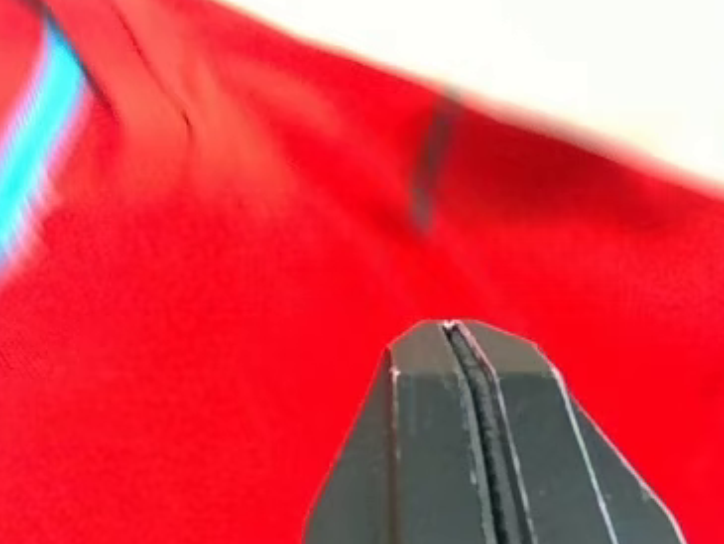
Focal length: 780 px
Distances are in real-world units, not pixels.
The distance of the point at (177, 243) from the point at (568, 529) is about eleven centimetres.
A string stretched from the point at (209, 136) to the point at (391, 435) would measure thirteen centimetres.
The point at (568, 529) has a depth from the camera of six centimetres.
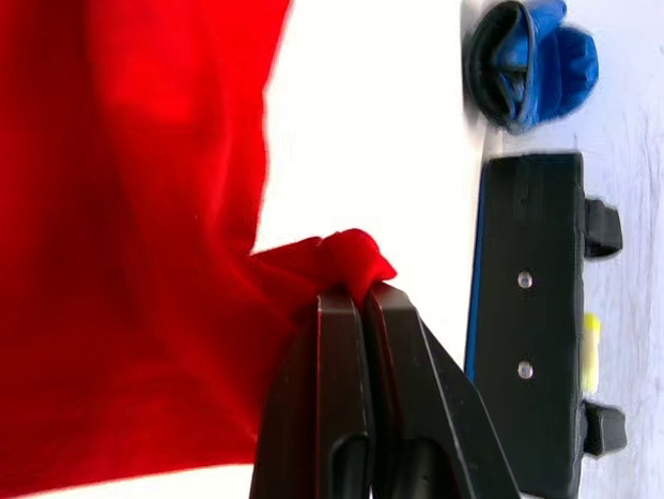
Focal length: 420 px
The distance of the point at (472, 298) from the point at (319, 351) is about thirty-seven centimetres.
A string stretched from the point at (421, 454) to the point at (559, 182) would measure forty-two centimetres.
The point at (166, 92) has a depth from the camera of twelve centimetres.
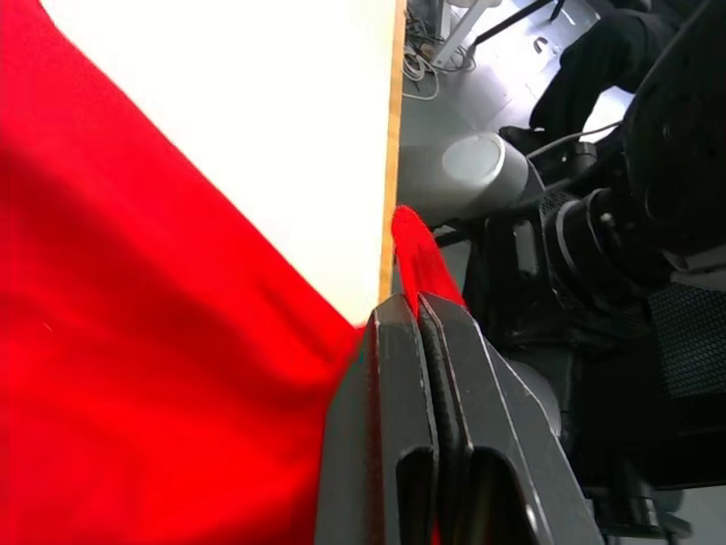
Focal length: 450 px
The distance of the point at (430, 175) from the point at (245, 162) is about twenty-nine centimetres.
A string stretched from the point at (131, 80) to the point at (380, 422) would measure thirteen centimetres.
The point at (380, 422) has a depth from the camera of six centimetres.
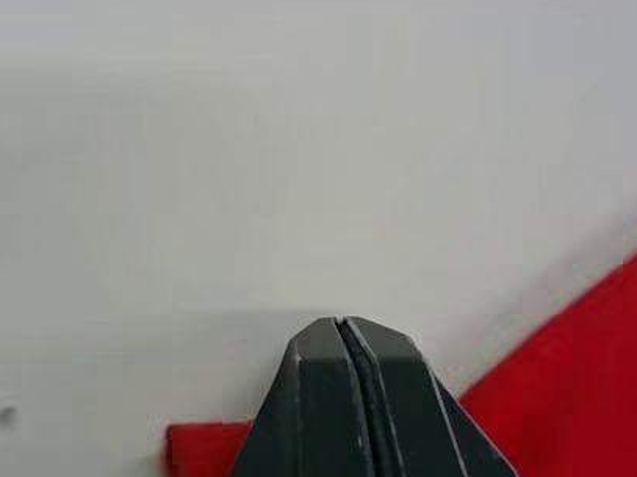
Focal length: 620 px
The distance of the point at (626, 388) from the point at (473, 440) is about five centimetres.
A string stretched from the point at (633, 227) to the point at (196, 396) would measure nine centimetres.
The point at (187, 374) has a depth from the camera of nine centimetres.
